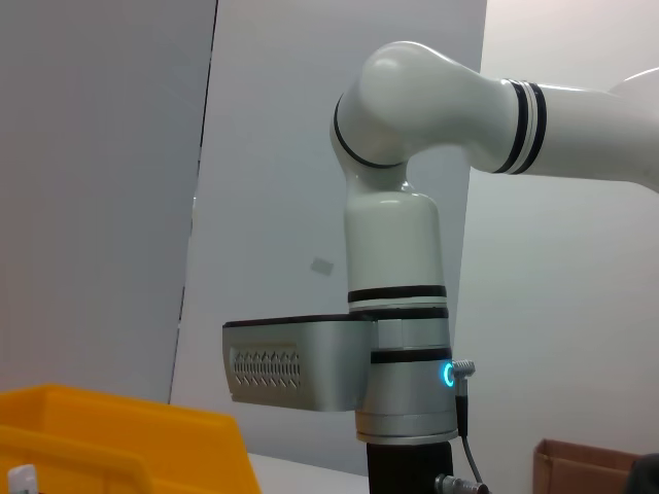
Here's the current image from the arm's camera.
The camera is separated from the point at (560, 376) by two thousand three hundred ninety-two millimetres.
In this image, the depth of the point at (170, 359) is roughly nine hundred millimetres.
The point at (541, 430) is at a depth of two thousand four hundred twenty-seven millimetres.
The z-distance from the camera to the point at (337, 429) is eight hundred ninety-four millimetres.
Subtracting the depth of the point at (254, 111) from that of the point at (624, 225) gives one thousand three hundred fifty-six millimetres.
